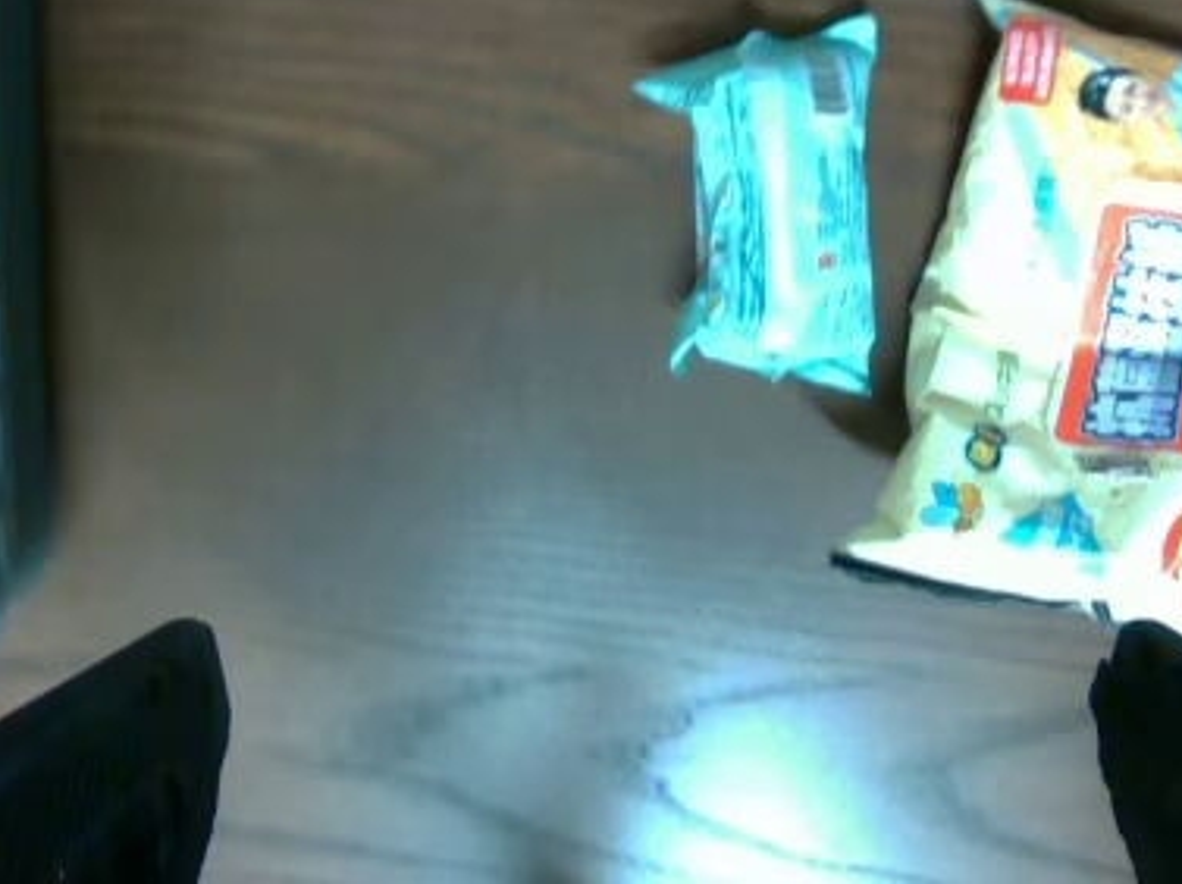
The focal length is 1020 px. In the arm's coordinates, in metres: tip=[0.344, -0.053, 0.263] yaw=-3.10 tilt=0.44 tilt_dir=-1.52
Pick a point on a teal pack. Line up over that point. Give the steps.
Teal pack: at (779, 205)
Where the gripper would land: (656, 403)
Offset right in the picture ≈ 0.039 m
Offset up in the picture ≈ 0.067 m
Picture right, in the arm's axes = (cos(yaw), sin(yaw)) = (cos(-3.10), sin(-3.10)) = (-0.999, -0.042)
Picture up, in the arm's axes = (-sin(yaw), cos(yaw)) = (0.042, -0.999)
Move = offset right · picture right + offset up · picture up = 0.039 · (-0.999, -0.042) + 0.067 · (0.042, -0.999) = (-0.036, -0.069) m
New position = tip + move = (0.344, -0.053) + (-0.036, -0.069) = (0.308, -0.122) m
Distance to move = √((-0.036)² + (-0.069)²) = 0.078 m
Already lined up (within 0.02 m)? 0.078 ≥ 0.02, so no
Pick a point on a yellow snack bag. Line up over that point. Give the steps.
Yellow snack bag: at (1092, 352)
Where the gripper would land: (656, 403)
Offset right in the picture ≈ 0.141 m
Offset up in the picture ≈ 0.021 m
Picture right, in the arm's axes = (cos(yaw), sin(yaw)) = (cos(-3.10), sin(-3.10)) = (-0.999, -0.042)
Picture up, in the arm's axes = (-sin(yaw), cos(yaw)) = (0.042, -0.999)
Move = offset right · picture right + offset up · picture up = 0.141 · (-0.999, -0.042) + 0.021 · (0.042, -0.999) = (-0.140, -0.027) m
New position = tip + move = (0.344, -0.053) + (-0.140, -0.027) = (0.204, -0.080) m
Distance to move = √((-0.140)² + (-0.027)²) = 0.143 m
Already lined up (within 0.02 m)? 0.143 ≥ 0.02, so no
